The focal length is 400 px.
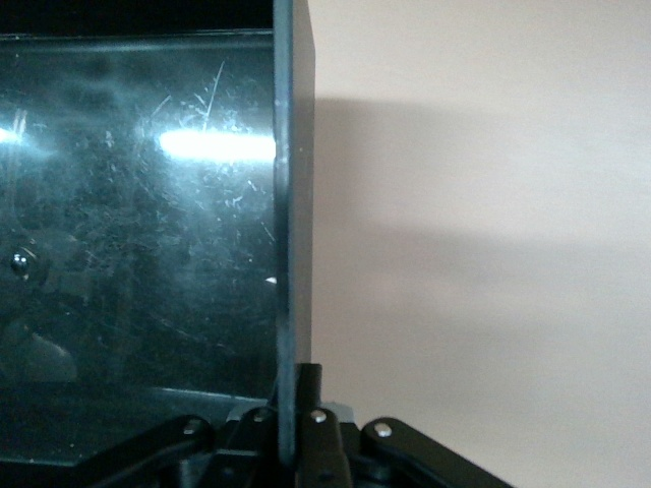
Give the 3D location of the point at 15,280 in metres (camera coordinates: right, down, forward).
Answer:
(-0.164, 0.018, 0.204)

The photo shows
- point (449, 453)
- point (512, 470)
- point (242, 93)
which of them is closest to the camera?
point (449, 453)

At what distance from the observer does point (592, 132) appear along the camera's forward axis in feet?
0.877

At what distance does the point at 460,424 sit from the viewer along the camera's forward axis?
0.988 feet

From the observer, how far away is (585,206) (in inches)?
10.82

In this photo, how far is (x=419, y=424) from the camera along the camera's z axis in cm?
30.2

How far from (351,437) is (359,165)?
0.641ft

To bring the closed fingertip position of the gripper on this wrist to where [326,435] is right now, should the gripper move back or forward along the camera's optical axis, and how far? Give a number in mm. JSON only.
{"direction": "back", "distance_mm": 56}

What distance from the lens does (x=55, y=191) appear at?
197 millimetres

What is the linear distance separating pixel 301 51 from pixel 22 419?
23.0 cm

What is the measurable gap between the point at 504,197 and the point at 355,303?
0.423ft

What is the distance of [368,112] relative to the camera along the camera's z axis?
268 millimetres

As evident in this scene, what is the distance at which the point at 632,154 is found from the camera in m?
0.269

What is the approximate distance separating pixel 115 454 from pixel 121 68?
169 millimetres

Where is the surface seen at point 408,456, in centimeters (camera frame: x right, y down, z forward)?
(2.0, 5.3, 9.8)

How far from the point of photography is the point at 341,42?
262mm

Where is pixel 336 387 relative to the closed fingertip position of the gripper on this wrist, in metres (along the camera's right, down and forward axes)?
(0.017, 0.049, 0.135)

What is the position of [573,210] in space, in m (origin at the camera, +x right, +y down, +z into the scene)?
(0.173, -0.024, 0.275)

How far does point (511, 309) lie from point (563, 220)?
7.3 centimetres

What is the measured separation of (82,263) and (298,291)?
142mm

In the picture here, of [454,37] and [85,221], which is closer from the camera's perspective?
[85,221]

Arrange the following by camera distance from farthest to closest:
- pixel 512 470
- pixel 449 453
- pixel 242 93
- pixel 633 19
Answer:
pixel 512 470
pixel 633 19
pixel 242 93
pixel 449 453

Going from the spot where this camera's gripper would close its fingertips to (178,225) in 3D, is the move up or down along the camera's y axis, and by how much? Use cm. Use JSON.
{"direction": "up", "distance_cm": 7.0}

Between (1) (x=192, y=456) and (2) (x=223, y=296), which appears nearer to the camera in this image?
(1) (x=192, y=456)

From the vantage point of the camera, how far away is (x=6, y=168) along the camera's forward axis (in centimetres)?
19.8

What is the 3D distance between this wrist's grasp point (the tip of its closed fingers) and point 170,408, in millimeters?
81

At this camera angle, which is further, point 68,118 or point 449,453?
point 68,118
